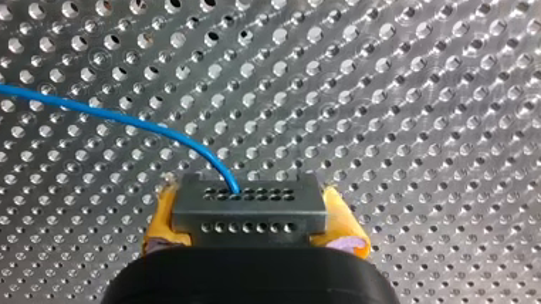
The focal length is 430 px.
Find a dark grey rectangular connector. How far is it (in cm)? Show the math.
Pixel: (271, 215)
Opposite edges: (172, 211), (324, 209)
Size in pixels = sqrt((324 - 172)**2 + (211 - 209)**2) = 152 px
Real size ~ 4.3 cm
Distance from the camera = focal length * real size / size in pixels = 430 * 4.3 / 152 = 12.2 cm
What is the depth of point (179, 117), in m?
0.28
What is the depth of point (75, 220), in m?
0.34
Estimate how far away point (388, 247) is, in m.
0.33
